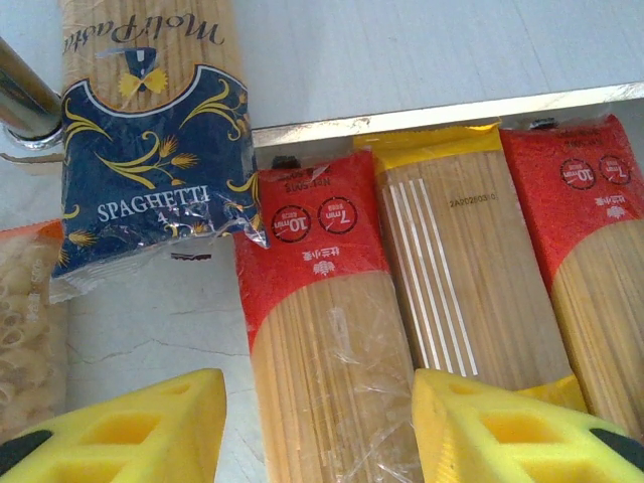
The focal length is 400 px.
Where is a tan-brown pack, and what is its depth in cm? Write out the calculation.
Pixel: (151, 151)
Opposite edges: (63, 141), (252, 141)
Span in pixels = 252 - 63 = 189 px
Actual span ≈ 7.2 cm
Distance = focal length · actual span / span in pixels = 400 · 7.2 / 189 = 15.2 cm
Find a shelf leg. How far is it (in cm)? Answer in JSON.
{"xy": [20, 106], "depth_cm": 15.5}
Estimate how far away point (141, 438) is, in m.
0.07
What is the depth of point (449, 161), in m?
0.23
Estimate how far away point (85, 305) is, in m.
0.22
